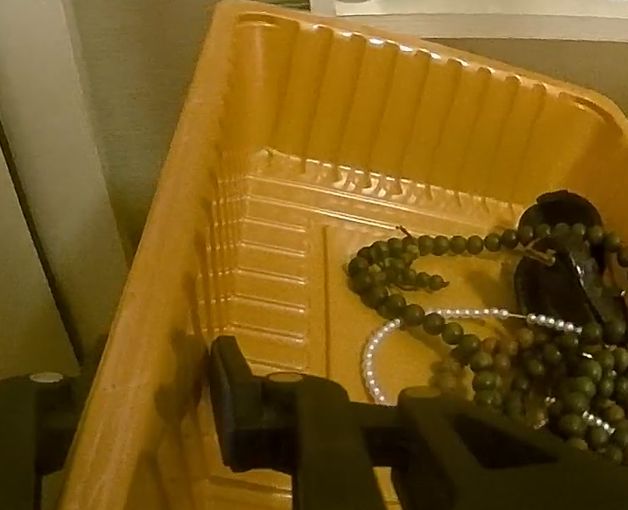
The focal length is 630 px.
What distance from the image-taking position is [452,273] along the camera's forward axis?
0.27m

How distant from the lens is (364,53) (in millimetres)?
285

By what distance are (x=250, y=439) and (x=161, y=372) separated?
0.087ft

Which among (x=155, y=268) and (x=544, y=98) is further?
(x=544, y=98)

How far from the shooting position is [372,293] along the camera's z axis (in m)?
0.24

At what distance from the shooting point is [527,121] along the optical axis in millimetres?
308

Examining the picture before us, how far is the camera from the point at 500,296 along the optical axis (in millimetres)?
256

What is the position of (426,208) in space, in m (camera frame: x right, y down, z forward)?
(0.055, -0.021, 0.303)

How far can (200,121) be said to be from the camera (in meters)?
0.18

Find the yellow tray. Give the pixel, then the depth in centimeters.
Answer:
(353, 66), 28.9 centimeters

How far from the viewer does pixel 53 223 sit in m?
0.46

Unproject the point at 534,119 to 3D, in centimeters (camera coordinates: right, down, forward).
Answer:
(11.5, -6.5, 30.7)

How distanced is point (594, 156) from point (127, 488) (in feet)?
0.93

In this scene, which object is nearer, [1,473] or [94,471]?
[1,473]

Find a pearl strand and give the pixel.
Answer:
(370, 357)

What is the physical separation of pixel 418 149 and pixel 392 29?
6.2 cm

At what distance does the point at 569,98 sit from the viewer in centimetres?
30.1

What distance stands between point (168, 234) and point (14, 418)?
0.223 ft

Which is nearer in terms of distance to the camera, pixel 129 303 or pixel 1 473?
pixel 1 473
